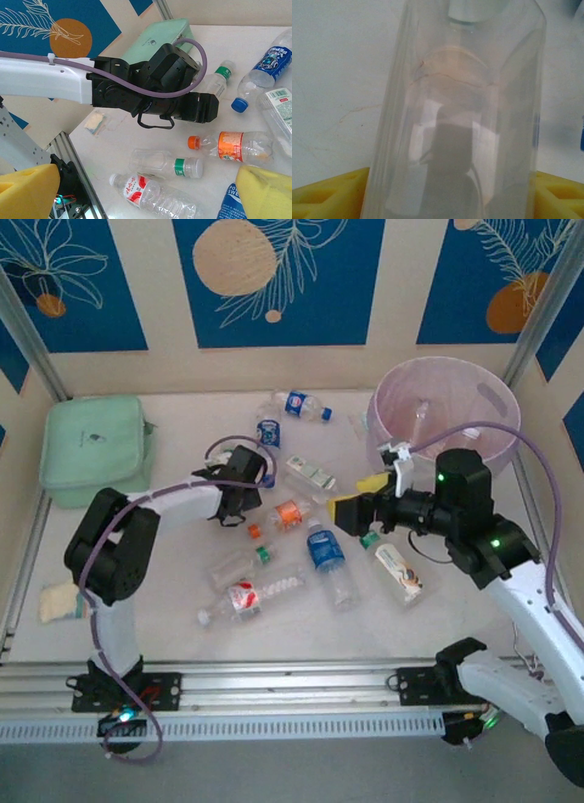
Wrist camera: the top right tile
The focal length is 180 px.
lens-to-spot at (469,211) distance:
11.0cm
the spot at (576,156) depth from viewpoint:
11.9cm
the spot at (385,85) camera depth:
11.7cm
the spot at (319,17) distance to camera:
11.9cm
depth of the spot at (464,99):
11.8cm
the spot at (390,196) camera distance:
10.9cm
